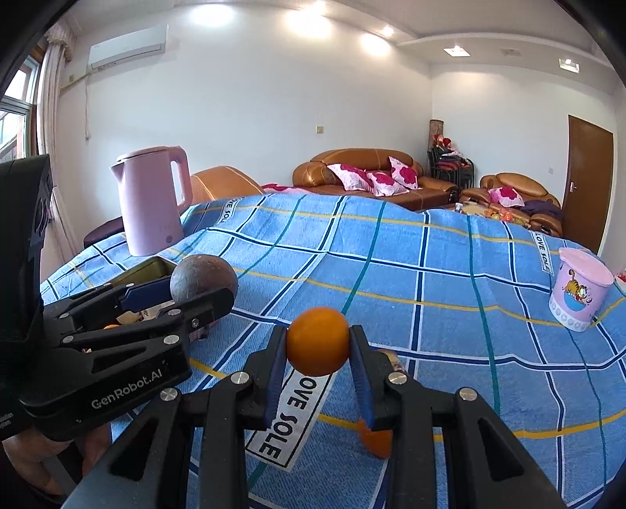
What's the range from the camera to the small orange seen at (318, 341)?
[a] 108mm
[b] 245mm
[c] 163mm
a
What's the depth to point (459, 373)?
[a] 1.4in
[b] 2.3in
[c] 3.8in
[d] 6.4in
d
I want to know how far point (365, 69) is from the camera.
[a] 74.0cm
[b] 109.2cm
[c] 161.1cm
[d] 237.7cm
d
